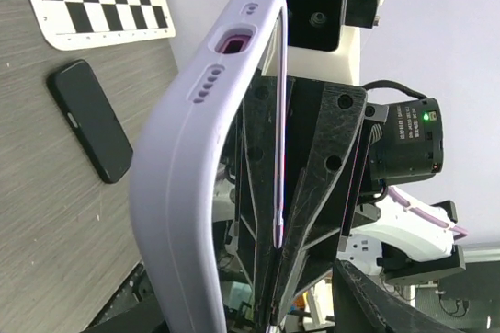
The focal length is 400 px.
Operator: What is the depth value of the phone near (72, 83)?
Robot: ~47.4 centimeters.
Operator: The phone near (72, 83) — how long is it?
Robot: ~15.0 centimeters.
